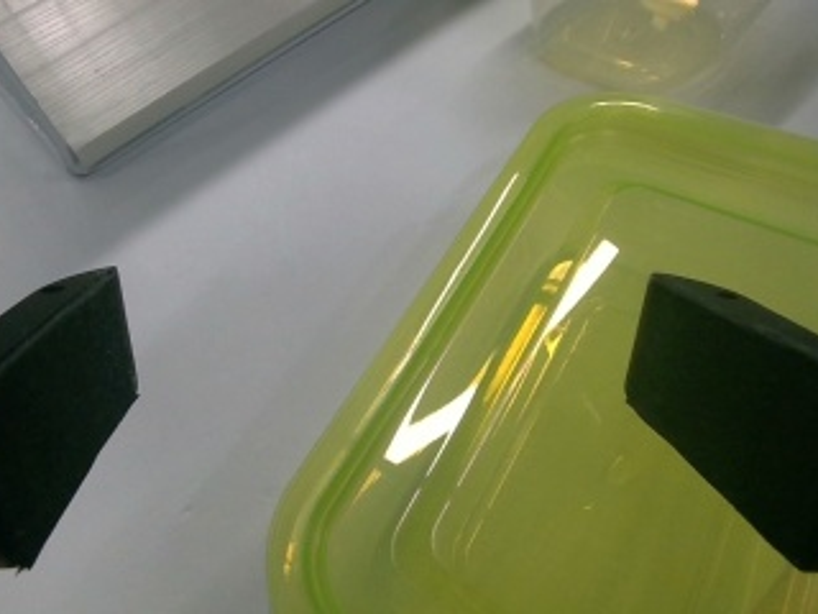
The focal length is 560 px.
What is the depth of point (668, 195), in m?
0.189
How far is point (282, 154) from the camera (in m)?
0.221
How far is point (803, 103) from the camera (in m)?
0.201
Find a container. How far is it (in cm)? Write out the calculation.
Location: (642, 44)
Edge pixels: (538, 46), (729, 46)
Size in the image = 729 − 538 = 191 px
Actual size ≈ 7.4 cm
Distance from the camera = focal length × actual size ÷ size in the image = 560 × 7.4 ÷ 191 = 21.7 cm
